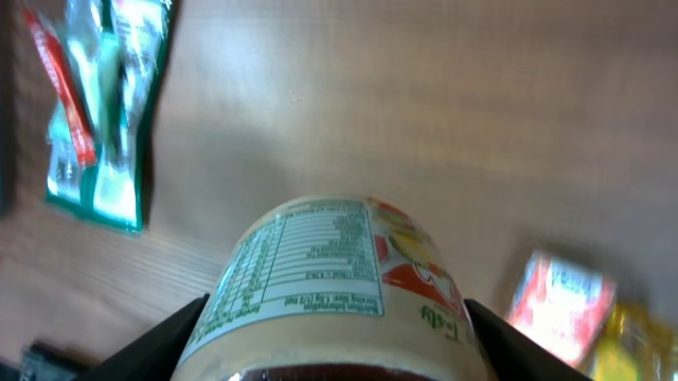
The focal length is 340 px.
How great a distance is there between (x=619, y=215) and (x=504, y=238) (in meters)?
0.083

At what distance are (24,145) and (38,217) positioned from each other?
0.311 ft

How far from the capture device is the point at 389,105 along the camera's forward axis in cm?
29.8

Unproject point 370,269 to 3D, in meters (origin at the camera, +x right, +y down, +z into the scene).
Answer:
(0.007, 0.016, 0.070)

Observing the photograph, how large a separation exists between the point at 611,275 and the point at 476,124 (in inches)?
6.30

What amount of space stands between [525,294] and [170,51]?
402 mm

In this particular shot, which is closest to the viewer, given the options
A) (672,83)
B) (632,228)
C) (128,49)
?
(672,83)

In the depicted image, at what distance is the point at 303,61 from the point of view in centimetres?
31.4

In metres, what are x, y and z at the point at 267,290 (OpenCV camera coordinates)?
(-0.013, 0.020, 0.067)

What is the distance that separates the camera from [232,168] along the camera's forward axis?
353 millimetres

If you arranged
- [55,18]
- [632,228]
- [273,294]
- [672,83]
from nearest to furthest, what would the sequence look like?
[273,294]
[672,83]
[632,228]
[55,18]

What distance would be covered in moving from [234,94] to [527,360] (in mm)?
333

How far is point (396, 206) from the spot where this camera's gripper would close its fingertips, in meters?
0.224

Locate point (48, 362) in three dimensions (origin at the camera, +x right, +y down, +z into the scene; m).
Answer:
(-0.394, 0.237, 0.467)

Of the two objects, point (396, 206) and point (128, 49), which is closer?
point (396, 206)

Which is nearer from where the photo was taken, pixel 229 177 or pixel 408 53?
pixel 408 53

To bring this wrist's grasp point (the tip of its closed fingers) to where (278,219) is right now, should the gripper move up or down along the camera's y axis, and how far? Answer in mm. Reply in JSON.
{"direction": "up", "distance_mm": 27}

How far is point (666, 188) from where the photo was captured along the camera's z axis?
0.250 meters

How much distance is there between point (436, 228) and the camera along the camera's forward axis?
303 millimetres

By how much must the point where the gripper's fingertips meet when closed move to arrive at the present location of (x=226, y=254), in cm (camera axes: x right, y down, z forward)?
(-11.9, 3.6, 27.8)

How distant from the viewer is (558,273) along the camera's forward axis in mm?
263

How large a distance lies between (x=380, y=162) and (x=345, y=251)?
241 millimetres

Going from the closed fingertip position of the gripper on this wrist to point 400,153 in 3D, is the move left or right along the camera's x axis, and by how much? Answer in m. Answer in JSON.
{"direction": "right", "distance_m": 0.057}

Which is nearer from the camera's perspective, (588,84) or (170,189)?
(588,84)

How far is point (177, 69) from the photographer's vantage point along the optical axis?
13.91 inches

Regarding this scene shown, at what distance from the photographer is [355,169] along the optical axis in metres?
0.315

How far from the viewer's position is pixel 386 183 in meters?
0.309
